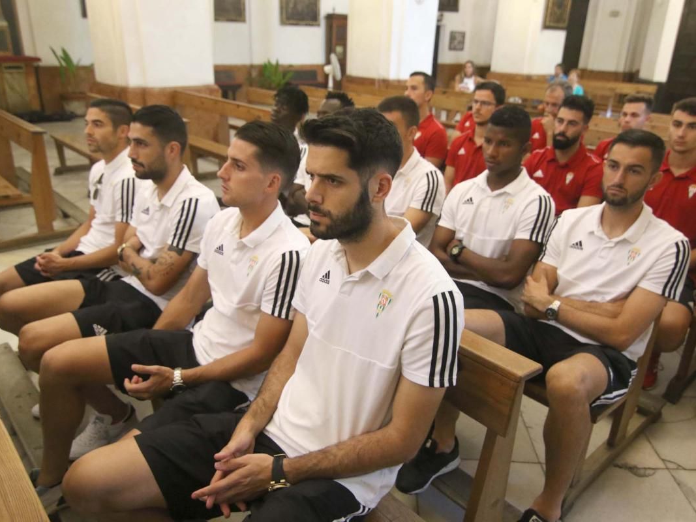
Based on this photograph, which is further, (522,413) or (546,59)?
(546,59)

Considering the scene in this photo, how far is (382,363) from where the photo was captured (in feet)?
4.50

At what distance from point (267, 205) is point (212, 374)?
632mm

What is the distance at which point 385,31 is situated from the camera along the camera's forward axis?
27.8 ft

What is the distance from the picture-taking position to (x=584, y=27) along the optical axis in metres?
14.2

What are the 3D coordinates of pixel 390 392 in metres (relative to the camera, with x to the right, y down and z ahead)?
(0.11, 0.35, 1.41)

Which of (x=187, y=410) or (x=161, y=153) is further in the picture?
(x=161, y=153)

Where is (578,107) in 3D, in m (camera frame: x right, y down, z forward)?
(1.44, -0.96, 3.33)

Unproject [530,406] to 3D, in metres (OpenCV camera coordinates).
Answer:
(0.95, 0.76, 2.77)

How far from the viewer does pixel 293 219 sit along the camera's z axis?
349 centimetres

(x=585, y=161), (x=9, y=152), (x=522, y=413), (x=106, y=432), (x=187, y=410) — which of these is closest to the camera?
(x=187, y=410)

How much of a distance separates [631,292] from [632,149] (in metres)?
0.59

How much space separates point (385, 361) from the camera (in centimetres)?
137

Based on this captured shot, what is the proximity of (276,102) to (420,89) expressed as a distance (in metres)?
1.34

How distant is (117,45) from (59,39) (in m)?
5.07

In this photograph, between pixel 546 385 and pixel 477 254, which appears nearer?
pixel 546 385

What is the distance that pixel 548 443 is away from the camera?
6.23 feet

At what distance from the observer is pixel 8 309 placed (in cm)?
249

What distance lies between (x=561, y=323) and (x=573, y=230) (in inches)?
16.9

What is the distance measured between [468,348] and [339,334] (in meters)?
0.38

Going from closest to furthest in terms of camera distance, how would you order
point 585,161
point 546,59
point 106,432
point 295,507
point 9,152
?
1. point 295,507
2. point 106,432
3. point 585,161
4. point 9,152
5. point 546,59

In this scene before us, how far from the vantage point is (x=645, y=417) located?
2.63 m

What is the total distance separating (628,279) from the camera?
2.10 m
